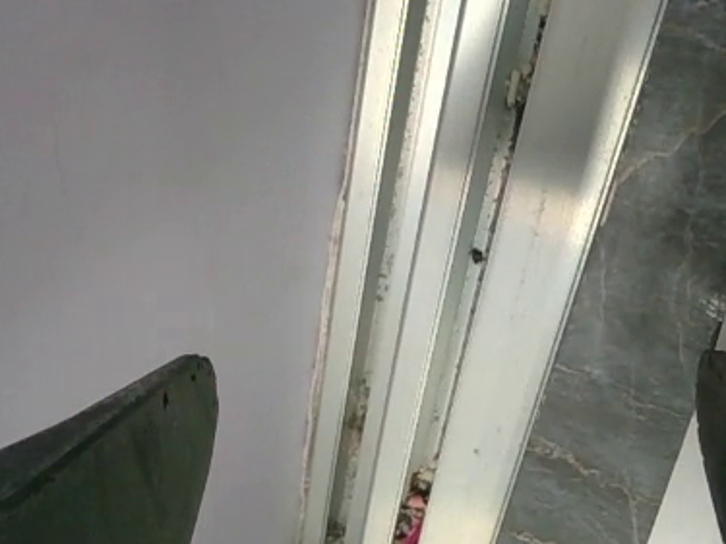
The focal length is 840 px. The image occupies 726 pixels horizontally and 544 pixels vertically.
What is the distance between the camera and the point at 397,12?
0.204 metres

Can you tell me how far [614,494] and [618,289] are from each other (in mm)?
47

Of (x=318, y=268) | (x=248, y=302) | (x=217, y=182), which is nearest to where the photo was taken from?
(x=217, y=182)

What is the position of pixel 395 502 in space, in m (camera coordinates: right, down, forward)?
(0.010, 0.066, 0.241)

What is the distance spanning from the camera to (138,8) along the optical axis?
155 millimetres

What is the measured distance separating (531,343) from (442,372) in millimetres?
48

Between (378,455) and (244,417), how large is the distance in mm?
41

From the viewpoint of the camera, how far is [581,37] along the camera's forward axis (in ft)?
0.474

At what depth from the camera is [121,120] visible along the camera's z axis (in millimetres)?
164

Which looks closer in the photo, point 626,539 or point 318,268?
point 626,539

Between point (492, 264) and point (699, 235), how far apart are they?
0.055m

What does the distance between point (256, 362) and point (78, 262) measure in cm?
8.2

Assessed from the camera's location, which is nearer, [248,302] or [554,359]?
[554,359]

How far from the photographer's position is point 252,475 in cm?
27.1

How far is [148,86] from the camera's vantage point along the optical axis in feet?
0.543

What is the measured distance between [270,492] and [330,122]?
130 mm

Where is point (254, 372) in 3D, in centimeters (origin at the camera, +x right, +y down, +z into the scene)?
(-3.0, 2.9, 24.5)

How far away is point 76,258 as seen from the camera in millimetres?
169

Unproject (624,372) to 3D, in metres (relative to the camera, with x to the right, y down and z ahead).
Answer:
(0.050, 0.019, 0.155)

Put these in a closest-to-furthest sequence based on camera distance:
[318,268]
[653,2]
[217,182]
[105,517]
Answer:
[105,517], [653,2], [217,182], [318,268]

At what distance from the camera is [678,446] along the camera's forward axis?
15.5 cm

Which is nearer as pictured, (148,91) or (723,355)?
(723,355)

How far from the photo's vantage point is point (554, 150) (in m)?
0.156
